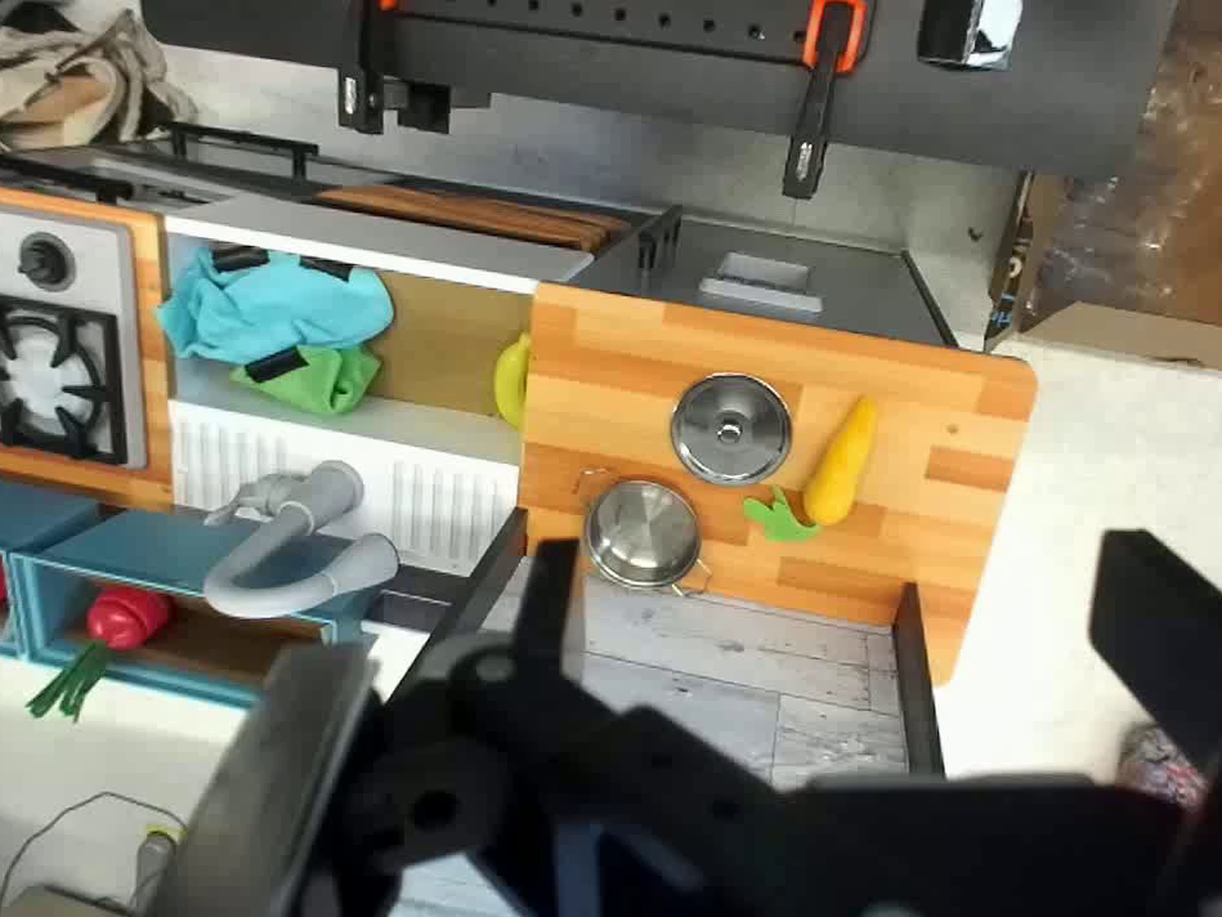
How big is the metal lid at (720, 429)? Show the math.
Real size ≈ 9.6 cm
Endpoints: (671, 429), (791, 429)
Size in the image = 791 - 671 = 120 px
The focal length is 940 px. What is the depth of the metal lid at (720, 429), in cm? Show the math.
Depth = focal length · real size / size in the image = 940 · 9.6 / 120 = 75.2 cm
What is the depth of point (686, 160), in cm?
123.3
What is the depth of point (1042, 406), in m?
1.29
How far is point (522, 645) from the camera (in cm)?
12.0
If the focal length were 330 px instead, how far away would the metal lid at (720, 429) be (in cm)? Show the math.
Depth = focal length · real size / size in the image = 330 · 9.6 / 120 = 26.4 cm
